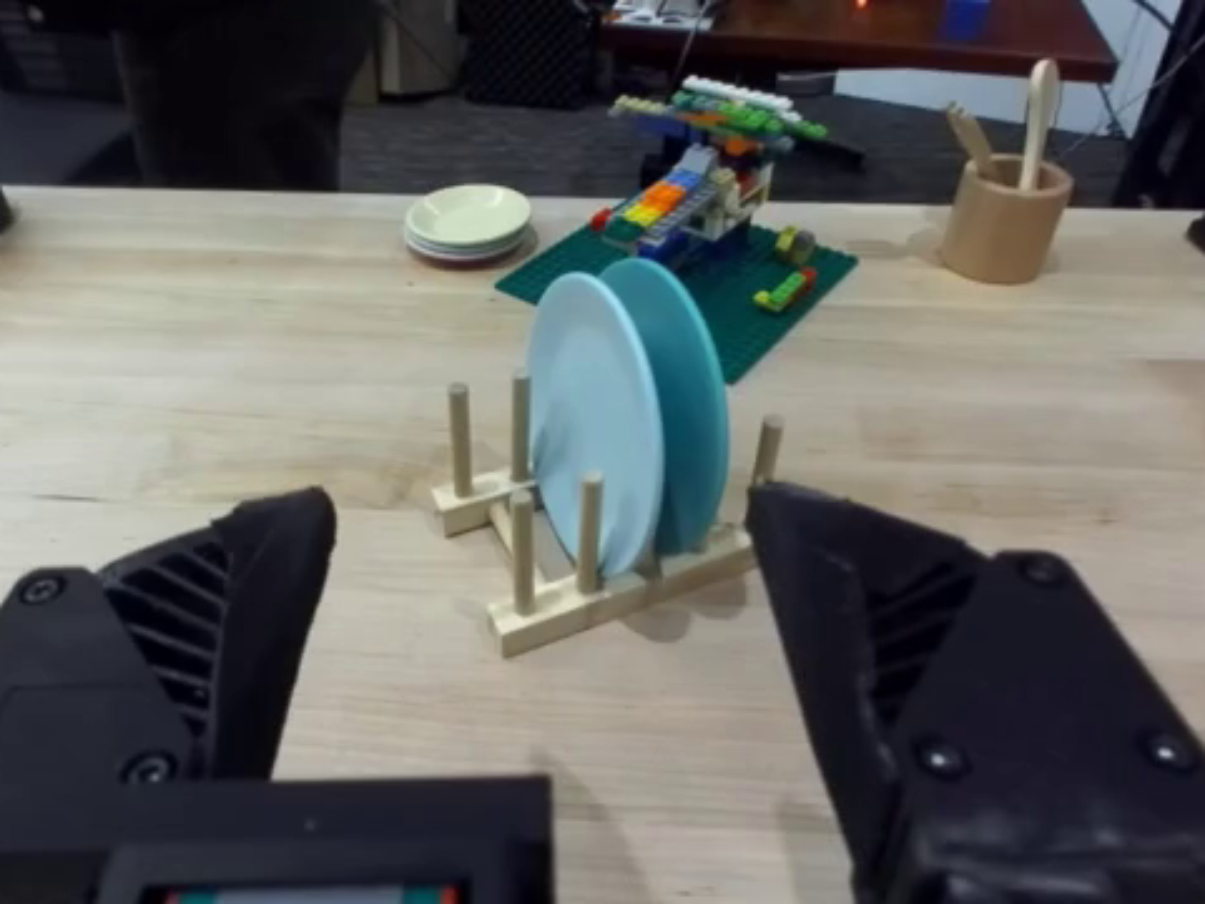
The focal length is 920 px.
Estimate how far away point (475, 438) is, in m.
0.444
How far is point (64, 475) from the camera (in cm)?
42.6
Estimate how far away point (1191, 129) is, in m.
1.992
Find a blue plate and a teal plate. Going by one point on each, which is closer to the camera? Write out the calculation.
Blue plate: at (588, 415), depth ≈ 34.7 cm
Teal plate: at (699, 405), depth ≈ 30.3 cm
Comparison: 30.3 < 34.7
Answer: teal plate
